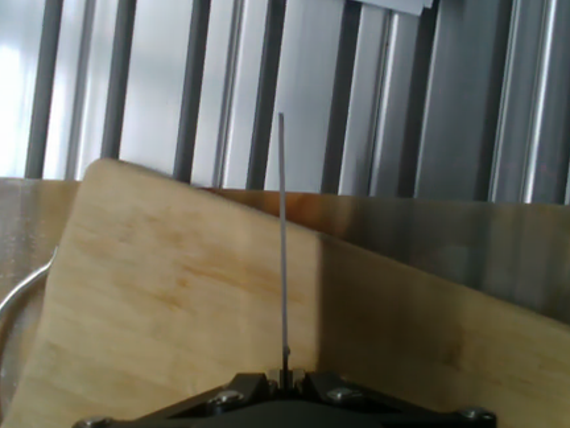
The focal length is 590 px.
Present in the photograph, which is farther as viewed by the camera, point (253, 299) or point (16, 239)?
point (16, 239)

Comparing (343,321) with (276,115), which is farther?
(276,115)

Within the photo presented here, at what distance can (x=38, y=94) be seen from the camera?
325mm

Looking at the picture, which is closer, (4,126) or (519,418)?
(519,418)

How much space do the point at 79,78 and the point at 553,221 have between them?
0.261 m

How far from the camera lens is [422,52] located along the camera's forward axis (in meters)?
0.313

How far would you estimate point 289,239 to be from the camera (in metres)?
0.298

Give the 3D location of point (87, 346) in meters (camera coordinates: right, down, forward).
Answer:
(-0.100, 0.067, 0.304)

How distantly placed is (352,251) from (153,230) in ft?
0.331

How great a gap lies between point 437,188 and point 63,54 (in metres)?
0.212

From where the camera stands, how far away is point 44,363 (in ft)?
1.003

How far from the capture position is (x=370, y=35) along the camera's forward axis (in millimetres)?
315

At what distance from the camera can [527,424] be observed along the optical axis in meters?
0.289

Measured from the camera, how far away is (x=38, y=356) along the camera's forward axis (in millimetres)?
306

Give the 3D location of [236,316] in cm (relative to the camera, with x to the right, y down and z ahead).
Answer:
(-2.4, 5.1, 29.9)

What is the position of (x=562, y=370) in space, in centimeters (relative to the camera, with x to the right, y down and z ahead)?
(13.5, 7.6, 28.8)

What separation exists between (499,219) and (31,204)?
0.248 metres

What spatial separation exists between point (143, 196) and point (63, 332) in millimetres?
80

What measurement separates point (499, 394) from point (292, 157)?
0.158 m

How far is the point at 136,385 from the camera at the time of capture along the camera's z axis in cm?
30.2

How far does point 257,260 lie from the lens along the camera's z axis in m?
0.299
